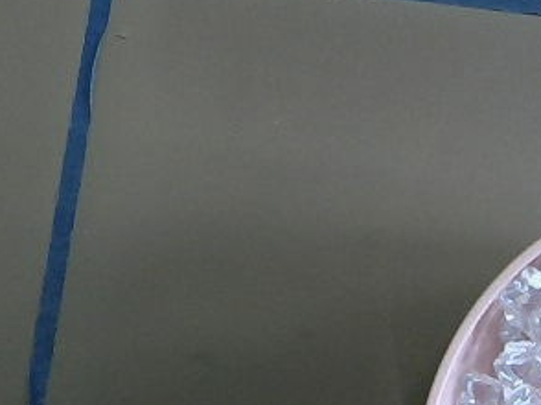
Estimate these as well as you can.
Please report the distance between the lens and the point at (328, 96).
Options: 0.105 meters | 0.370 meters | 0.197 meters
0.370 meters
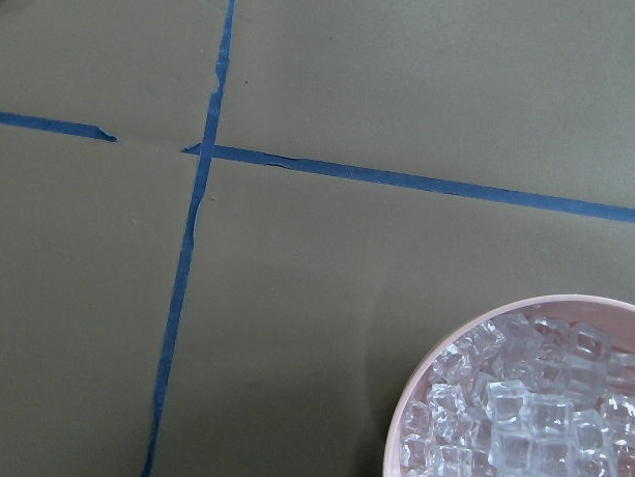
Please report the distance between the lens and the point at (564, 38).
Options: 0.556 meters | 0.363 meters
0.363 meters
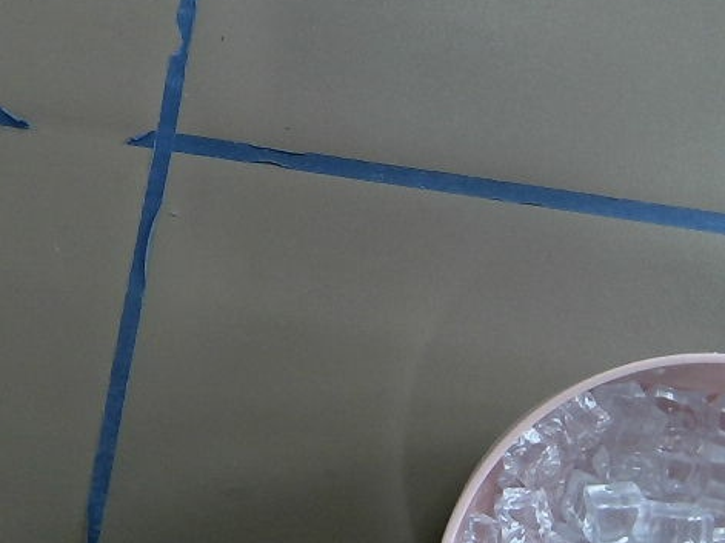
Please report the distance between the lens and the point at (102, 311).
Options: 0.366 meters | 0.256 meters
0.366 meters
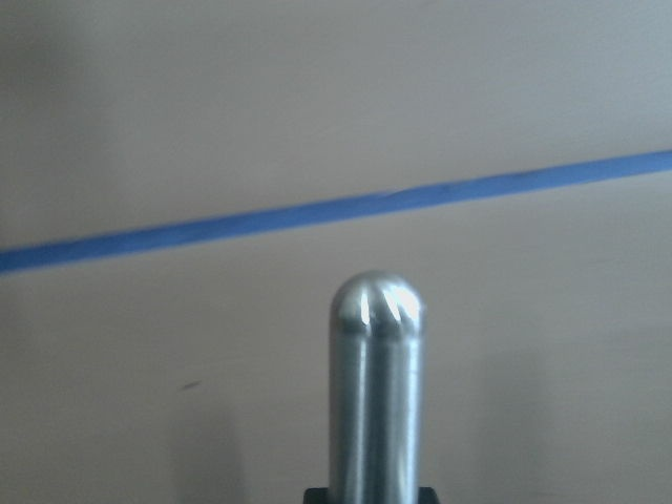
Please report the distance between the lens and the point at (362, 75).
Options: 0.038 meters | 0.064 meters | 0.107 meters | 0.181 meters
0.181 meters
